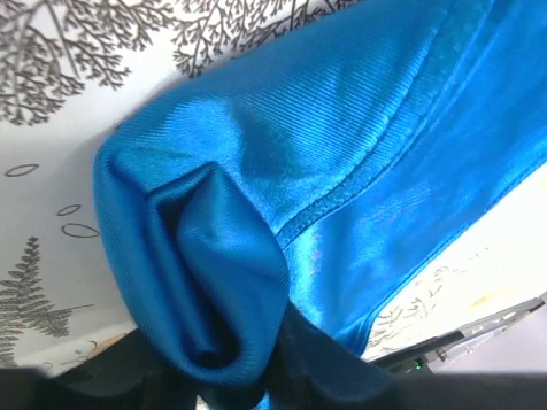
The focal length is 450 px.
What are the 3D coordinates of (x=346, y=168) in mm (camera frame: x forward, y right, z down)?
(122, 19, -10)

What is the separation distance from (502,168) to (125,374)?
0.16 metres

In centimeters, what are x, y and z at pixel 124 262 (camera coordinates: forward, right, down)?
(9.6, -3.3, 1.3)

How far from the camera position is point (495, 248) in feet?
0.99

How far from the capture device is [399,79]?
0.11 metres

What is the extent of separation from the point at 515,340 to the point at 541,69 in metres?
0.67

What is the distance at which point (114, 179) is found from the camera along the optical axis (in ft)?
0.29

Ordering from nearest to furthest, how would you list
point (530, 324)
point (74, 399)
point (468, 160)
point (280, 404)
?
point (74, 399) < point (280, 404) < point (468, 160) < point (530, 324)

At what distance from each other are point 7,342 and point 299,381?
0.10 m

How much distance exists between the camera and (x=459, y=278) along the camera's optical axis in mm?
318

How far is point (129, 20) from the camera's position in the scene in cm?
7.2

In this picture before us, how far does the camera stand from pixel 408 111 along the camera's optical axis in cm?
11.8

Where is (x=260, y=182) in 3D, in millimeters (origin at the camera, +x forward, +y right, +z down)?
(110, -3, -5)

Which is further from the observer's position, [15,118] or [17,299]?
[17,299]

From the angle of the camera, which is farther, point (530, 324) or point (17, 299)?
point (530, 324)

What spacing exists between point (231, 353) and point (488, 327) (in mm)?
604

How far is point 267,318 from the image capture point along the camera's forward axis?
10.2cm

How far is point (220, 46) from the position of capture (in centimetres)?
8.5

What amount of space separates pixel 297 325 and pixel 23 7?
0.258ft

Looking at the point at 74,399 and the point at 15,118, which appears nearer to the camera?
the point at 74,399

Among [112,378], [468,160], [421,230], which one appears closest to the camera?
[112,378]

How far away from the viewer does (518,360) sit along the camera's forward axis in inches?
27.00

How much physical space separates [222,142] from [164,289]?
1.36 inches
